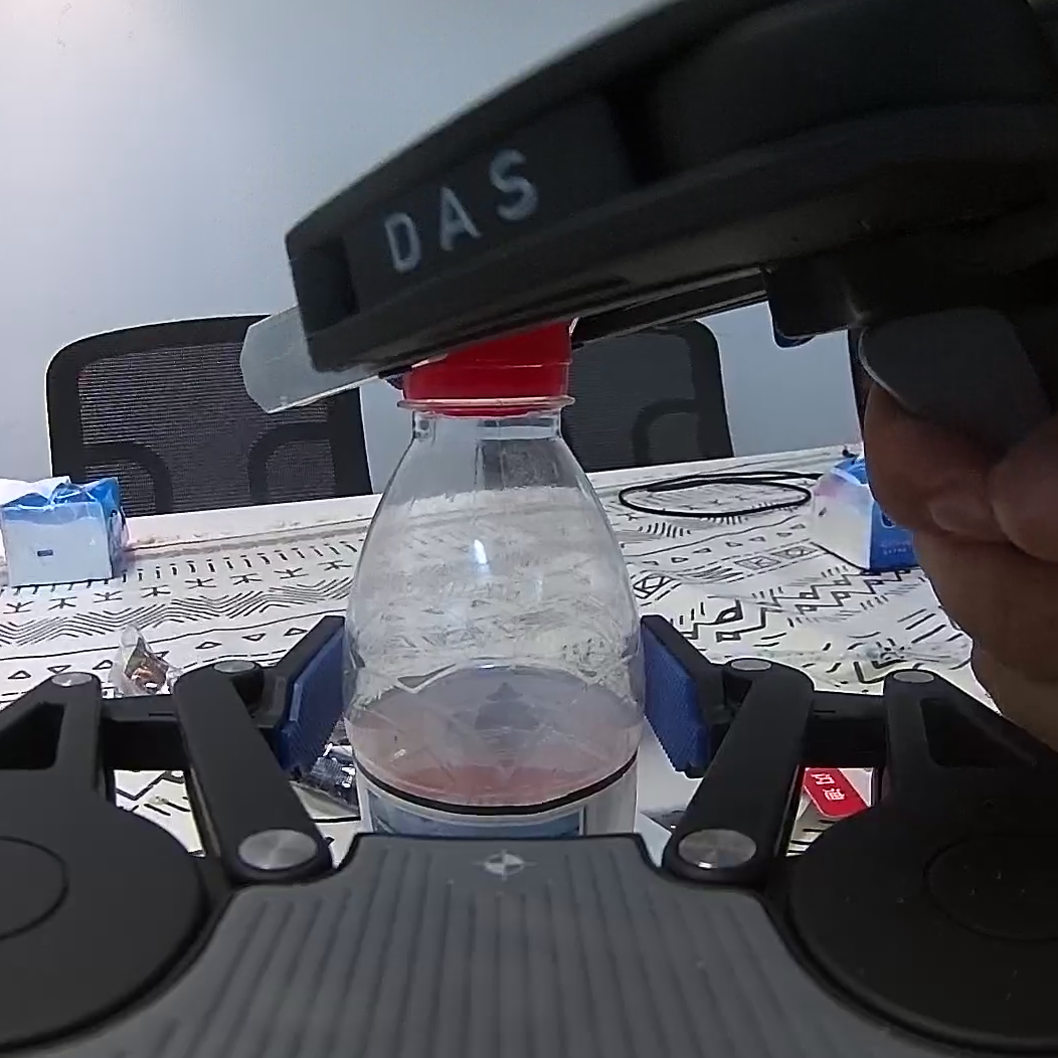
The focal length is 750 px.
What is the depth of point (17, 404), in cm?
132.5
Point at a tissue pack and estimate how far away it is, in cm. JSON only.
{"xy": [848, 523], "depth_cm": 54.4}
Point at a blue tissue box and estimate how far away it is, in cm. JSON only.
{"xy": [60, 537], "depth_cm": 53.5}
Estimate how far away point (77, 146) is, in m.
1.28
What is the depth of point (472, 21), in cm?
154.9
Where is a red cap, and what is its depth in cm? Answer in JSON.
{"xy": [507, 373], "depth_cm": 11.8}
